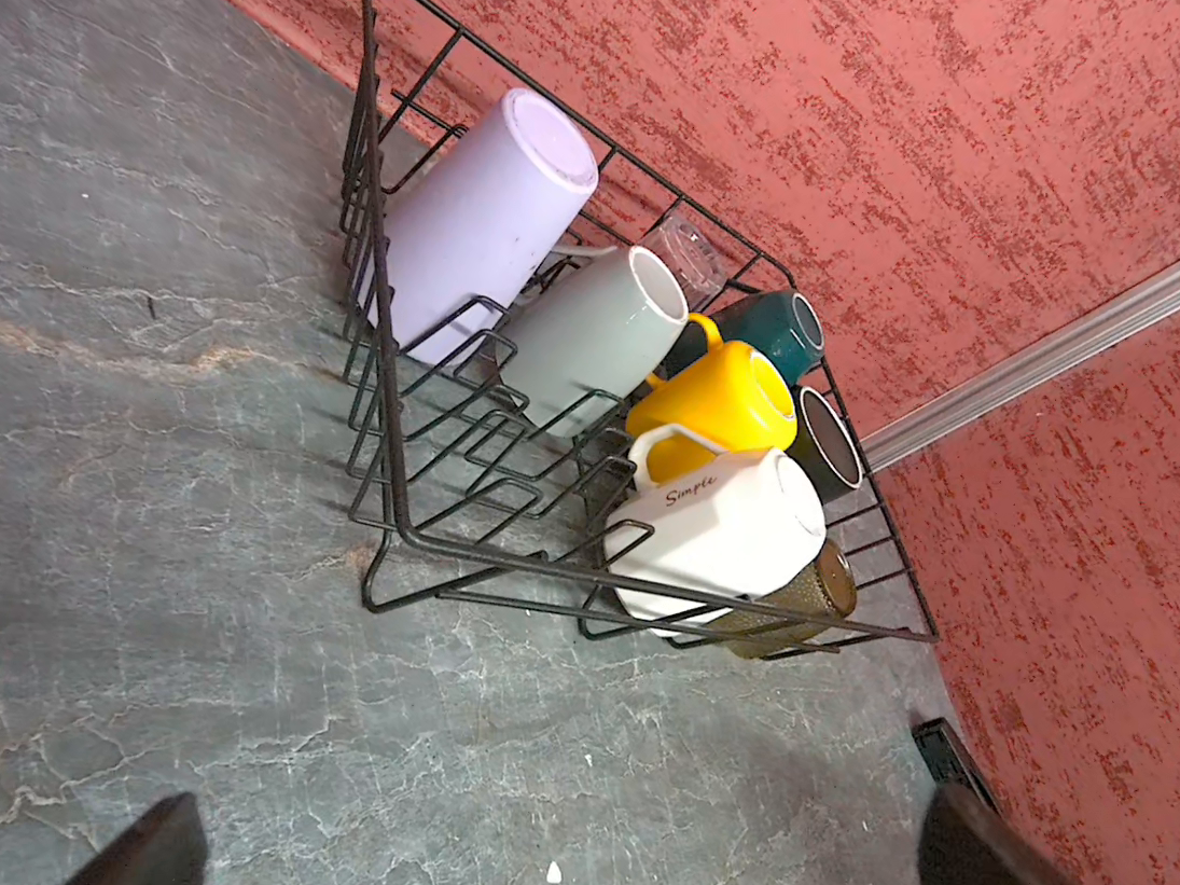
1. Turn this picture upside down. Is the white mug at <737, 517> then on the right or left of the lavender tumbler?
left
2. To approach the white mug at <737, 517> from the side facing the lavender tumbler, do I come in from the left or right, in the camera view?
left
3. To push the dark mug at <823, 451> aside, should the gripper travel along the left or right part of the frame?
right
